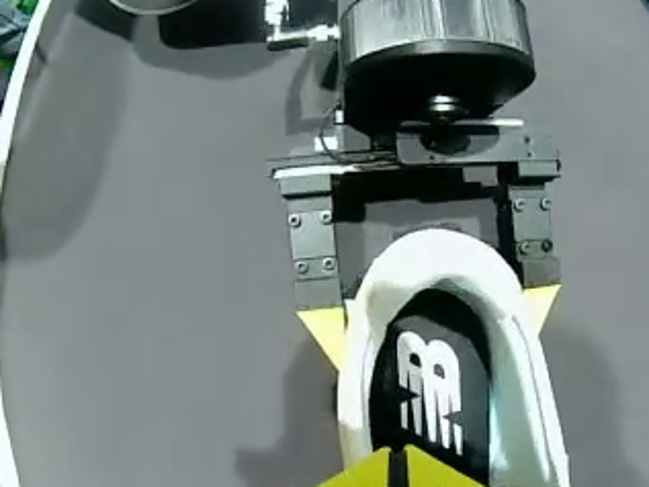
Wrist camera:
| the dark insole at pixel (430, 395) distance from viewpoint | 0.183 meters. |
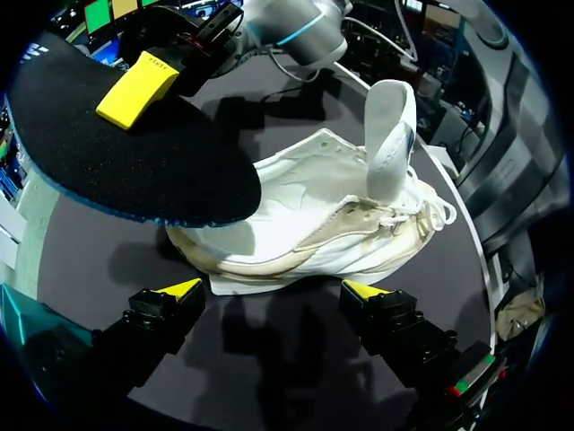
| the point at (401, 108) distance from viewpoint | 0.077 meters. |
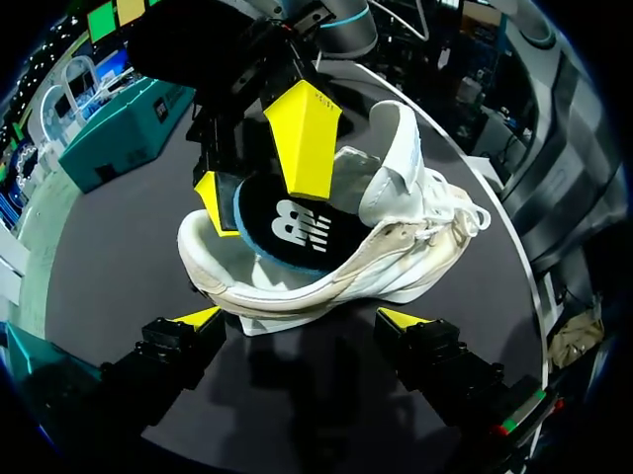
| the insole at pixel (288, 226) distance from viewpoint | 0.103 meters. |
